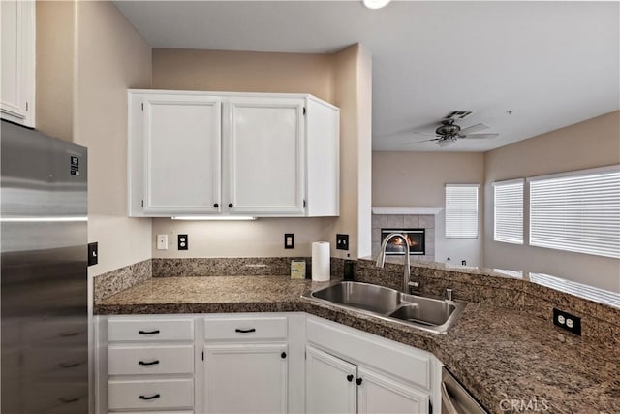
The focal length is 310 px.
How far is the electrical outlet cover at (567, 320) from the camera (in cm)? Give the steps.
Edge pixels: (552, 316), (581, 327)
Physical size ≈ 12.6 cm
Size in pixels = √((581 − 552)² + (327 − 316)²) = 31 px
Depth = focal length × physical size ÷ size in pixels = 310 × 12.6 ÷ 31 = 126.0 cm
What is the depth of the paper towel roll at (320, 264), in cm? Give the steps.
Edge pixels: (321, 241), (320, 282)
Physical size ≈ 29.1 cm
Size in pixels = √((321 − 320)² + (282 − 241)²) = 41 px
Depth = focal length × physical size ÷ size in pixels = 310 × 29.1 ÷ 41 = 220.0 cm
